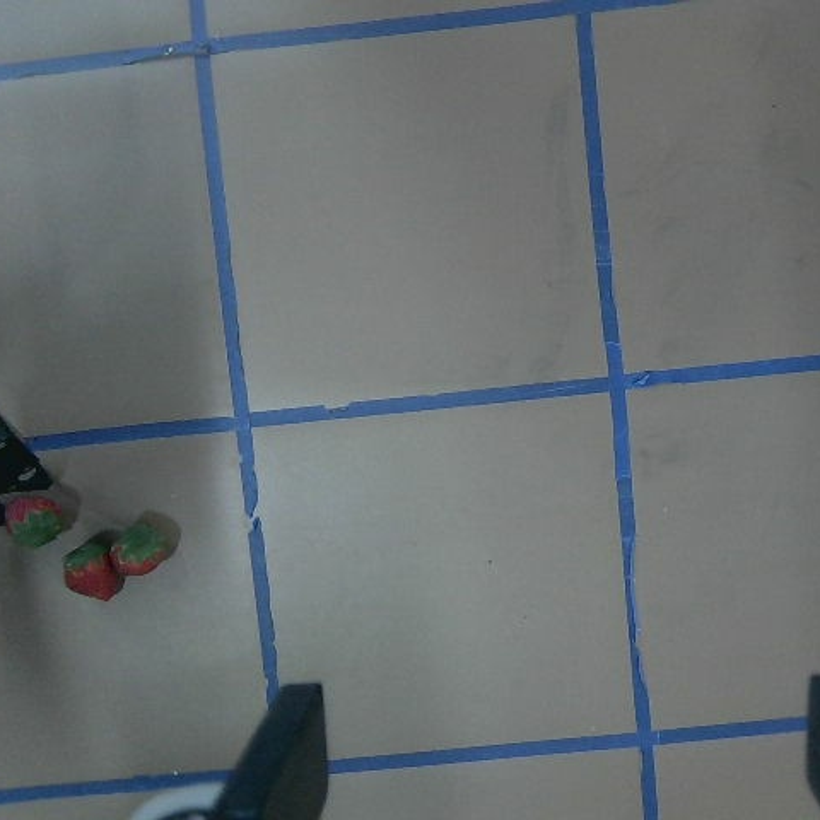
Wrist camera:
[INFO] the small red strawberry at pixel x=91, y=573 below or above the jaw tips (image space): Above.
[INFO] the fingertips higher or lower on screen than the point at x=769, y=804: Higher.
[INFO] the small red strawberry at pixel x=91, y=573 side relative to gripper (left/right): Left.
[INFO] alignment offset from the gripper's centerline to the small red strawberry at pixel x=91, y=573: Left 27.3 centimetres, then down 7.8 centimetres.
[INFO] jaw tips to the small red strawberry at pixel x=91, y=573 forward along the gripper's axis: 32.8 centimetres.
